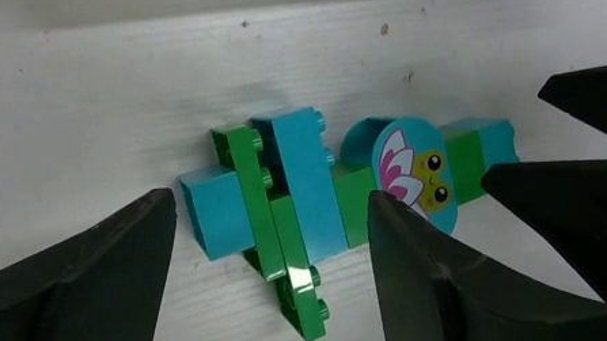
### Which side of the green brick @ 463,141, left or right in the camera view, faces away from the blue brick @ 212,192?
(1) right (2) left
1

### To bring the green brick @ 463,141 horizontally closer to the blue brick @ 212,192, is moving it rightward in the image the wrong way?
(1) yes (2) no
1

